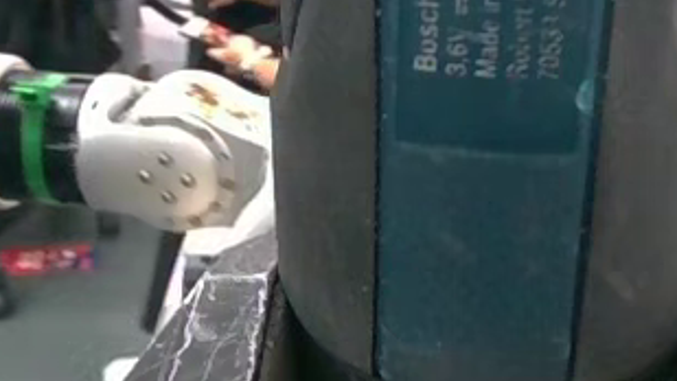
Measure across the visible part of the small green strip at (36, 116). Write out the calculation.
Physical size: about 4.9 cm
Edge pixels: (29, 190), (40, 76)
Apparent size = sqrt((40 - 29)^2 + (190 - 76)^2) = 115 px
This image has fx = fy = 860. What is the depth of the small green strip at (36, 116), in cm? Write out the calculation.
Distance from the camera = focal length * physical size / apparent size = 860 * 4.9 / 115 = 36.6 cm
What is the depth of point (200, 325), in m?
0.070
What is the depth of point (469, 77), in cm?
6.0
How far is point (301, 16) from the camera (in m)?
0.064
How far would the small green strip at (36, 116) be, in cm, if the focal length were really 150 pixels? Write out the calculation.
Distance from the camera = focal length * physical size / apparent size = 150 * 4.9 / 115 = 6.4 cm
